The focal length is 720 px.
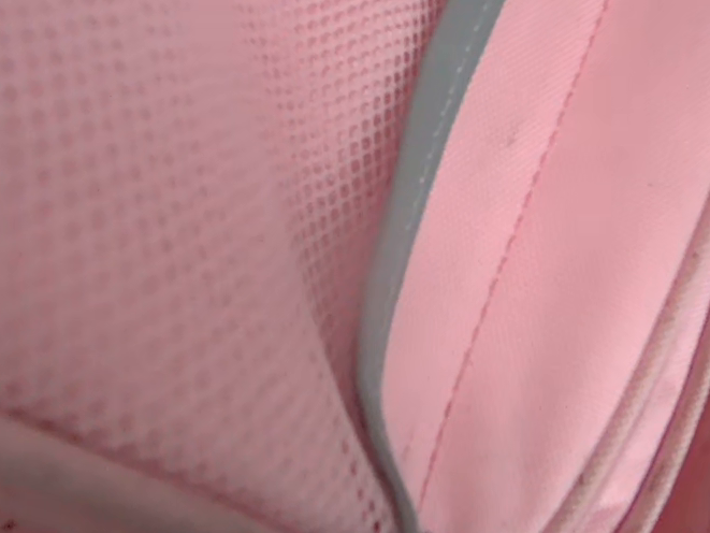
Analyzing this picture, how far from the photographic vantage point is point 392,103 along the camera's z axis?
0.308 feet

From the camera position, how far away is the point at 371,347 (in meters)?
0.090

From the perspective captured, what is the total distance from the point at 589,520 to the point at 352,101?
0.233 feet

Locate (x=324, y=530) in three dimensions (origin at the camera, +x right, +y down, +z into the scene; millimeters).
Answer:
(-3, 24, 77)

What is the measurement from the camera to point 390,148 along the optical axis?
0.308 feet

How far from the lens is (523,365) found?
0.358 feet

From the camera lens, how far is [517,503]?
109 millimetres

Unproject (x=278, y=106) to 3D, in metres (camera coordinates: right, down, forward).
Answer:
(-0.009, -0.018, 0.085)

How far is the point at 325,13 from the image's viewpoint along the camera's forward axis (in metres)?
0.088

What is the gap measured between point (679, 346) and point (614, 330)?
0.016m

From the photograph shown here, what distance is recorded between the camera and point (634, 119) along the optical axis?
0.380ft

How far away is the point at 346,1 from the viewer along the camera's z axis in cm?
8.9

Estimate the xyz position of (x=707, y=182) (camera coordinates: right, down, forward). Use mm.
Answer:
(60, -14, 122)

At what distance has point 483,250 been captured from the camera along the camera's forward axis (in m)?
0.104
